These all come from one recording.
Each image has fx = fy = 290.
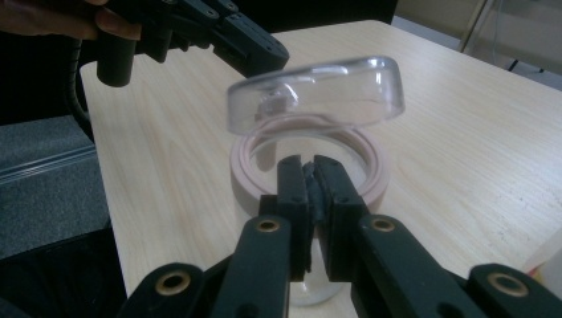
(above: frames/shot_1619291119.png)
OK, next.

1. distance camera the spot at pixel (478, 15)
From the viewpoint of this photo, the spot at pixel (478, 15) is 144.7 centimetres away.
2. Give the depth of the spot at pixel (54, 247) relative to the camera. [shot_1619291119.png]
The spot at pixel (54, 247) is at a depth of 36.6 centimetres.
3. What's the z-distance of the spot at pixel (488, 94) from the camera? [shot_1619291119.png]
The distance from the camera to the spot at pixel (488, 94) is 40.9 centimetres.
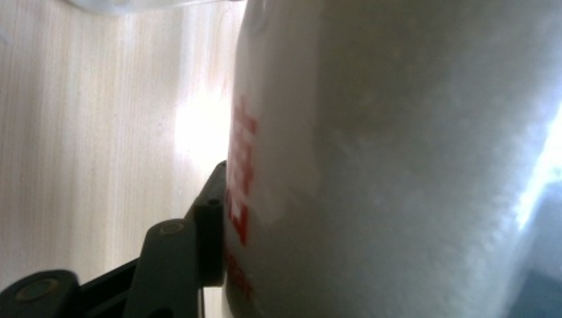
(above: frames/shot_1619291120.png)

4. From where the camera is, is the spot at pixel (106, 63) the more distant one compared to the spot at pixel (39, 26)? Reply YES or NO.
YES
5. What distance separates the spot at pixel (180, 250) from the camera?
The spot at pixel (180, 250) sits 7.2 centimetres from the camera.
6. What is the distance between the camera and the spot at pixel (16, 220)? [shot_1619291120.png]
The spot at pixel (16, 220) lies at roughly 12.0 centimetres from the camera.
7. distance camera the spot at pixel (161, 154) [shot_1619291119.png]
The spot at pixel (161, 154) appears at a camera distance of 27.8 centimetres.
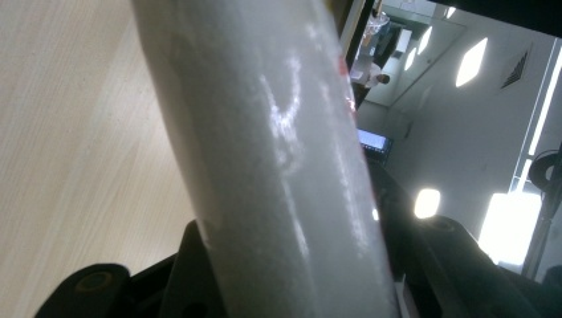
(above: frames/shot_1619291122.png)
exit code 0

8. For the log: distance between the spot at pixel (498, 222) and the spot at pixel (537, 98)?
The real-world distance between the spot at pixel (498, 222) and the spot at pixel (537, 98) is approximately 117.1 centimetres.
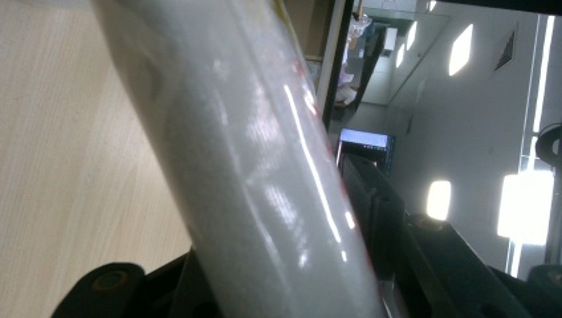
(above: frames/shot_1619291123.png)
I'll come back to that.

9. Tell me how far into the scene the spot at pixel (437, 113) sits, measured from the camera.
The camera is separated from the spot at pixel (437, 113) by 345.1 centimetres.
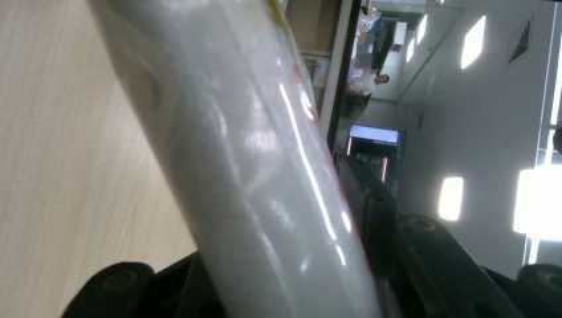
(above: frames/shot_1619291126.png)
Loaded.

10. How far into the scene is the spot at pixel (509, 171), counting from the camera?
The scene depth at the spot at pixel (509, 171) is 258.2 centimetres.
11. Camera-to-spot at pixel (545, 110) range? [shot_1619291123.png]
The depth of the spot at pixel (545, 110) is 243.4 centimetres.
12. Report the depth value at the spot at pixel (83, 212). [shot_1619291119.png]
Measured from the camera, the spot at pixel (83, 212) is 102.3 centimetres away.
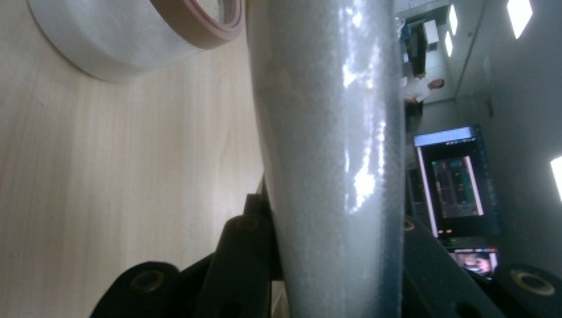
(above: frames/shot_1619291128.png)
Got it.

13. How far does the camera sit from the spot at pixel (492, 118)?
The estimated depth of the spot at pixel (492, 118) from the camera is 330.9 centimetres.
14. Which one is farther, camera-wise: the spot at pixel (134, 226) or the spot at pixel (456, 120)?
Between the spot at pixel (456, 120) and the spot at pixel (134, 226), the one that lies farther from the camera is the spot at pixel (456, 120).
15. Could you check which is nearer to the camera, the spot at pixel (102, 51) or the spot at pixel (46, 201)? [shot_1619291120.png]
Looking at the spot at pixel (102, 51) and the spot at pixel (46, 201), what sits nearer the lens is the spot at pixel (46, 201).
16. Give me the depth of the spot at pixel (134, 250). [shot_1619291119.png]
From the look of it, the spot at pixel (134, 250) is 20.1 centimetres from the camera.
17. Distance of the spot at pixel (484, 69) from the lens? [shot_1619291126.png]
The distance between the camera and the spot at pixel (484, 69) comes out to 303.2 centimetres.
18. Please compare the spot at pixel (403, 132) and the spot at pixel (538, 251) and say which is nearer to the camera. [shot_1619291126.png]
Of the spot at pixel (403, 132) and the spot at pixel (538, 251), nearest the camera position is the spot at pixel (538, 251).
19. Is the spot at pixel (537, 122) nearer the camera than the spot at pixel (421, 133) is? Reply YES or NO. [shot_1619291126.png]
YES
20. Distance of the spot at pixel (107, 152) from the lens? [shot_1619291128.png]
Seen from the camera, the spot at pixel (107, 152) lies at a depth of 18.3 centimetres.
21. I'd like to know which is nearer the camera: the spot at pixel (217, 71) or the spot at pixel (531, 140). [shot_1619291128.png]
Depth-wise, of the spot at pixel (217, 71) and the spot at pixel (531, 140), the nearer is the spot at pixel (217, 71).
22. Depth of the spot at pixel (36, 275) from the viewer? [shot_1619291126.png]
Measured from the camera, the spot at pixel (36, 275) is 19.7 centimetres away.
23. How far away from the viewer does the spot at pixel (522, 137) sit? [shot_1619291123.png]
From the look of it, the spot at pixel (522, 137) is 247.1 centimetres from the camera.
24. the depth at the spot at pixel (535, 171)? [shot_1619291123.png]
The range from the camera to the spot at pixel (535, 171) is 230.6 centimetres.
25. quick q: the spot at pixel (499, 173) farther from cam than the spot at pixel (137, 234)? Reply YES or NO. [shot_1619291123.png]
YES
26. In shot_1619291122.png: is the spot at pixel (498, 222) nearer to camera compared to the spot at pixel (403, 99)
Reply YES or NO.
YES
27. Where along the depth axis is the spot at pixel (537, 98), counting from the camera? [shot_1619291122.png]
In camera coordinates, the spot at pixel (537, 98) has a depth of 257.0 centimetres.
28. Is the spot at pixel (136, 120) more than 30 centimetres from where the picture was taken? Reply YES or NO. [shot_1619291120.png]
NO
